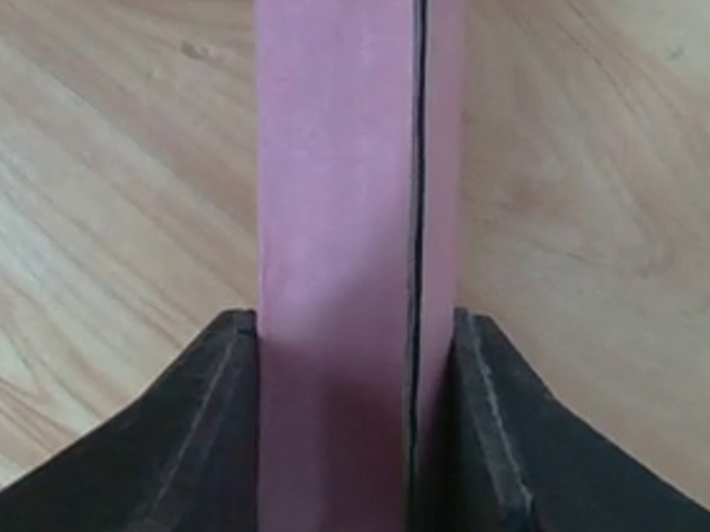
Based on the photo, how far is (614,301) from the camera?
0.21 meters

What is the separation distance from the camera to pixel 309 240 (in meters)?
0.11

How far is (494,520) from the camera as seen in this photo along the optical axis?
0.08 metres

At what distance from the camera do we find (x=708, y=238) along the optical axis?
0.21m

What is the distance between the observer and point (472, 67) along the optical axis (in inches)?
8.02

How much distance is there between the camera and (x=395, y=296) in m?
0.10

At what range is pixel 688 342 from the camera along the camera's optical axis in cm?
21.1

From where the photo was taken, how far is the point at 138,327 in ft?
0.70

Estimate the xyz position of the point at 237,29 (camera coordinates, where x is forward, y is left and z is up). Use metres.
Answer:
(0.204, 0.022, 0.045)

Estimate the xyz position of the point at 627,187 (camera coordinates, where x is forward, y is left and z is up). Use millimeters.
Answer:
(206, -51, 15)

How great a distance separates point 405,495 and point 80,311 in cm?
12.2

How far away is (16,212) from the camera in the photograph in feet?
0.69

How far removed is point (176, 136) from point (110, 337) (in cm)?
4.2

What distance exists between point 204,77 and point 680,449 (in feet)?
0.38

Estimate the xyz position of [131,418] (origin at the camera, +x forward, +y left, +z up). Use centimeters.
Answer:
(10.4, 2.1, -1.4)
